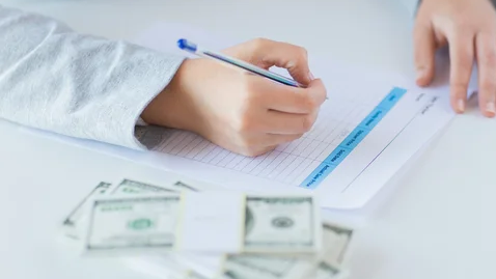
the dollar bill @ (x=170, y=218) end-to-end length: 15.0 centimeters
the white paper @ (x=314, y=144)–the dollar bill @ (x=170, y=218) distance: 17.0 centimeters
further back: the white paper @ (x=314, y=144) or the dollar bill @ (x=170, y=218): the white paper
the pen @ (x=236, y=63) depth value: 85.2 centimeters
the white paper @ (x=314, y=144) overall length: 30.4 centimeters
